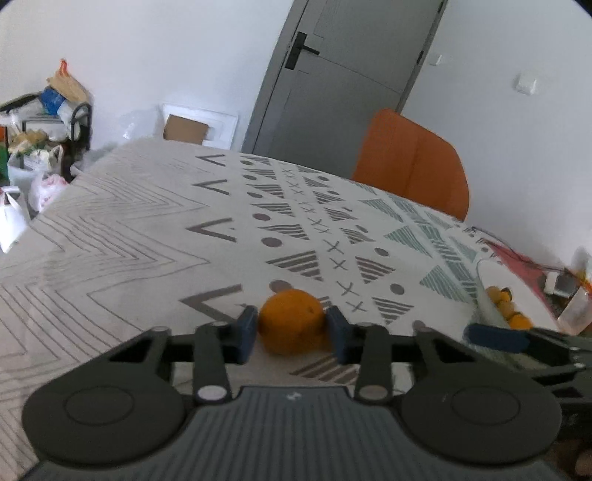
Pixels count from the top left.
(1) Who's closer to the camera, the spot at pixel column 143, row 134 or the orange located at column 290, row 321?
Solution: The orange located at column 290, row 321
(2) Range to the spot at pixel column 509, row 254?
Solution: 58.7cm
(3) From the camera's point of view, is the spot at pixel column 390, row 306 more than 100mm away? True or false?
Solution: True
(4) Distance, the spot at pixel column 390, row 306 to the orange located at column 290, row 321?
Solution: 13.5cm
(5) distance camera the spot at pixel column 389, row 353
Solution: 7.9cm
